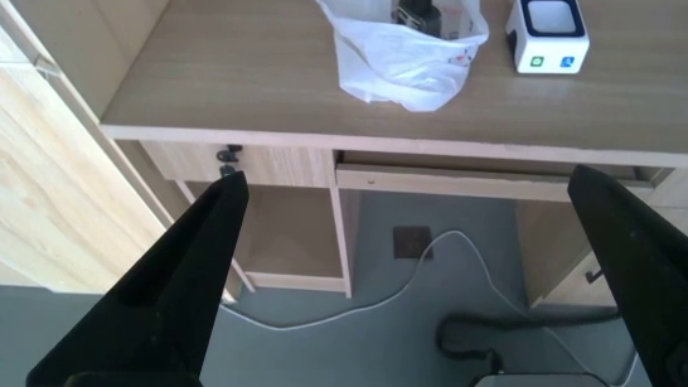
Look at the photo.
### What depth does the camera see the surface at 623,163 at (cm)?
52.7 cm.

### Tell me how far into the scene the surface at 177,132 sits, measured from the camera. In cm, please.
57.1 cm.

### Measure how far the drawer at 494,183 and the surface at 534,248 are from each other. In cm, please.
55.2 cm.

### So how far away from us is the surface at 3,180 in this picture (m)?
0.691 m.

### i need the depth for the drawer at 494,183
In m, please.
0.622 m.

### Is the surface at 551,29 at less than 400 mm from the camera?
No.

